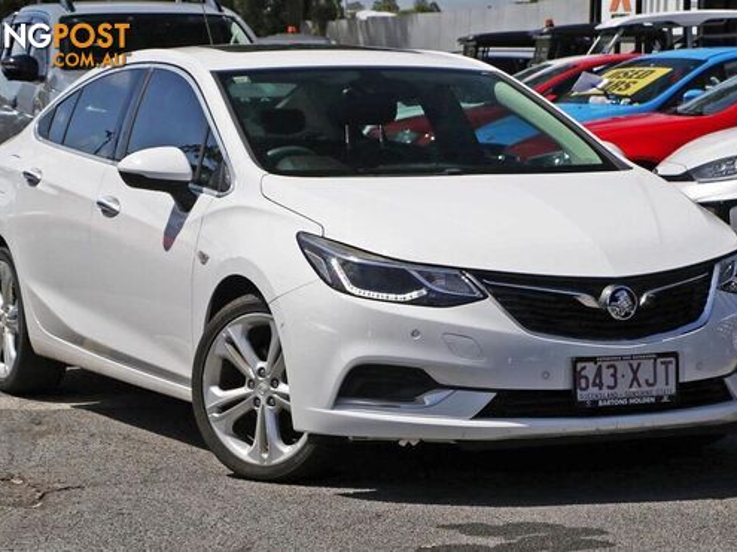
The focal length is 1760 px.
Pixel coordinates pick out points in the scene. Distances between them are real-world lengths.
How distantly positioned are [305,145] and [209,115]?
1.33ft

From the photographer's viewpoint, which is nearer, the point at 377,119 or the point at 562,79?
the point at 377,119

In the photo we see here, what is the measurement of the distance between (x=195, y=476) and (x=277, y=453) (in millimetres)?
382

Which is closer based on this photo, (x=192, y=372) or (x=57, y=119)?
(x=192, y=372)

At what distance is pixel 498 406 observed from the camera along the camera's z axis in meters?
5.62

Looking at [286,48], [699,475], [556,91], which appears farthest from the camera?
[556,91]

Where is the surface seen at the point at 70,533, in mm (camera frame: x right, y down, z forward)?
(-918, 794, 5434)

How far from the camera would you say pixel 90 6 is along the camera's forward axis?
14480 millimetres

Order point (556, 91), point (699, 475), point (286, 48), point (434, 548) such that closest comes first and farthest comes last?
1. point (434, 548)
2. point (699, 475)
3. point (286, 48)
4. point (556, 91)

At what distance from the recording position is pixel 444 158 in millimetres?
6682

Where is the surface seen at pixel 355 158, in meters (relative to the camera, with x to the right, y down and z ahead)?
(-0.05, -0.44, 6.54)

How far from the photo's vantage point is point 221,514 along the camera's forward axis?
5631 millimetres

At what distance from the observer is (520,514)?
5.65 m

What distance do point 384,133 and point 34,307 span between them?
186 centimetres

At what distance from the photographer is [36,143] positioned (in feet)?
26.1

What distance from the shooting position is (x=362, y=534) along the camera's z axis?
17.7ft

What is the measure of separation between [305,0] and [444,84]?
4966 cm

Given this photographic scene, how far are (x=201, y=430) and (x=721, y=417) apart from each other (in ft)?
5.94

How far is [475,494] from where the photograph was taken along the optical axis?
19.4 ft

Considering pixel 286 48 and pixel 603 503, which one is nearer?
pixel 603 503

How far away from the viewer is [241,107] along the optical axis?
21.9ft

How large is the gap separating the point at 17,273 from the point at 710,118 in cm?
705

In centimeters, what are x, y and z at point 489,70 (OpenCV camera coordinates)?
(50, -86, 737)
